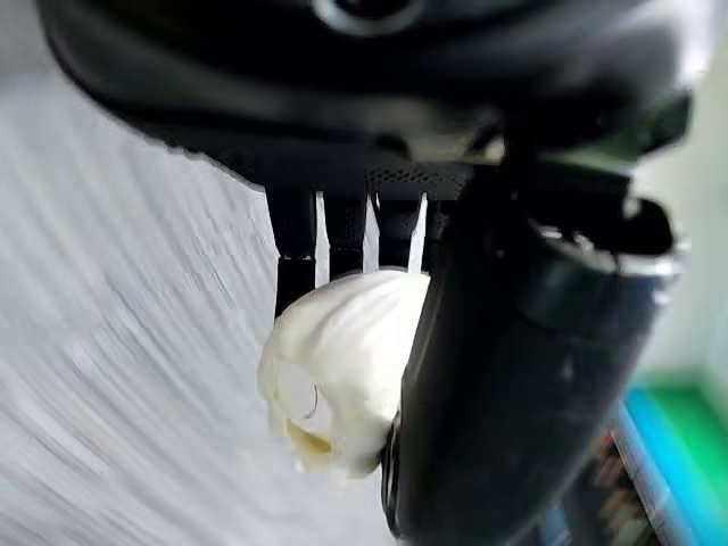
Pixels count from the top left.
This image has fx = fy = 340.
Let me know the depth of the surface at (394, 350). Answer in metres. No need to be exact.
~0.11 m.
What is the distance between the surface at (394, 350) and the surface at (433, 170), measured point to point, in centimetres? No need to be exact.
~6 cm.
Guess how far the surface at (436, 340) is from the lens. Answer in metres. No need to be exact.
~0.06 m.
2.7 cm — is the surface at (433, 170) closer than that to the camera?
No.
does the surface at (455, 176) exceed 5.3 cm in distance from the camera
Yes.
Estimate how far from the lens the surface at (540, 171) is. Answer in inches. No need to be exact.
~2 in.
